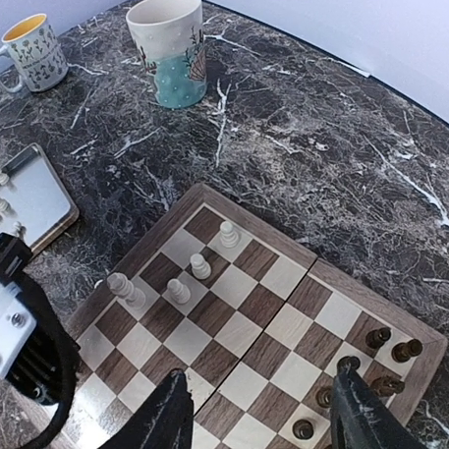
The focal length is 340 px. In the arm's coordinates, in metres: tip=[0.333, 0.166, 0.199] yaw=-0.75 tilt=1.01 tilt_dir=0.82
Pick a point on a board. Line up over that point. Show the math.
Board: pixel (279, 320)
Spot straight below the gripper: (261, 396)
Gap right in the image ≈ 0.015 m
Gap up in the image ≈ 0.062 m
Image right, in the arm's axes = (cos(yaw), sin(yaw)) = (cos(-0.75), sin(-0.75)) = (0.732, -0.682)
Image up, in the arm's axes = (-sin(yaw), cos(yaw)) = (0.682, 0.732)
Move = gap right × image right + gap up × image up = 0.015 × (0.732, -0.682) + 0.062 × (0.682, 0.732) = (0.053, 0.035) m
Goal = tip + move = (0.333, 0.166) + (0.053, 0.035) = (0.386, 0.201) m
Distance to move = √(0.053² + 0.035²) = 0.064 m
Lined up already (within 0.02 m)? 0.064 ≥ 0.02, so no
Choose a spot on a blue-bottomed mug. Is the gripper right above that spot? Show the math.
Blue-bottomed mug: pixel (172, 46)
Spot straight below the gripper: (261, 396)
Gap right in the image ≈ -0.101 m
Gap up in the image ≈ 0.340 m
Image right, in the arm's axes = (cos(yaw), sin(yaw)) = (cos(-0.75), sin(-0.75)) = (0.732, -0.682)
Image up, in the arm's axes = (-sin(yaw), cos(yaw)) = (0.682, 0.732)
Move = gap right × image right + gap up × image up = -0.101 × (0.732, -0.682) + 0.340 × (0.682, 0.732) = (0.158, 0.318) m
Goal = tip + move = (0.333, 0.166) + (0.158, 0.318) = (0.491, 0.484) m
Distance to move = √(0.158² + 0.318²) = 0.355 m
Lined up (within 0.02 m)? 0.355 ≥ 0.02, so no
